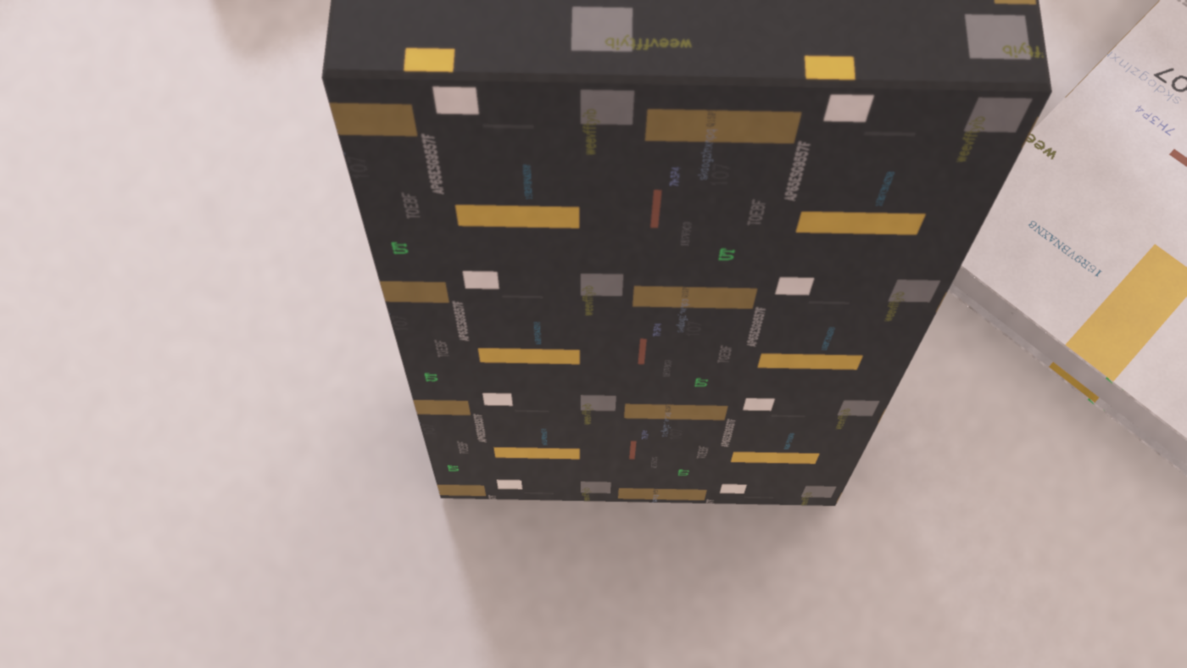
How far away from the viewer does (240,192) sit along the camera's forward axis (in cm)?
37.4

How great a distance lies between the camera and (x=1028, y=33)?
0.185m

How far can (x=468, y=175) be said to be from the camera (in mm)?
203

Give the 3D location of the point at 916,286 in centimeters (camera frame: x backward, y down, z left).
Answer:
(-23.3, -0.8, -5.3)

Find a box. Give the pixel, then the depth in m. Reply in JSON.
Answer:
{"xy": [671, 225], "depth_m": 0.216}

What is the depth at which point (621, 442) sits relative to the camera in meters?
0.301

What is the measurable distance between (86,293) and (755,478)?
0.176m

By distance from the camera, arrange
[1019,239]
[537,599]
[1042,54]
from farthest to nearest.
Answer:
[1019,239] → [537,599] → [1042,54]

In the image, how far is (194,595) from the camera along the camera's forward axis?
32.8 cm

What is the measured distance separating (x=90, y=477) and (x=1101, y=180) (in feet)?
0.861

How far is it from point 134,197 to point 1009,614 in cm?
24.4

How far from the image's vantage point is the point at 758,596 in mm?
329

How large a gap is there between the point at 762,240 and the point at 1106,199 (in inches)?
6.87

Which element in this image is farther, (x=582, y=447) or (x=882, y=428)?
(x=882, y=428)

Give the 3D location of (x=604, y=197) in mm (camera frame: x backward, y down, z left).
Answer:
(-209, -20, -2)

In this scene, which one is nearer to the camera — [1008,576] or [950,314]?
[1008,576]

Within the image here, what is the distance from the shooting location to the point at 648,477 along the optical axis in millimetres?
321

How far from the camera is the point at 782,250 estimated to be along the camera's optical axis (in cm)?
22.2
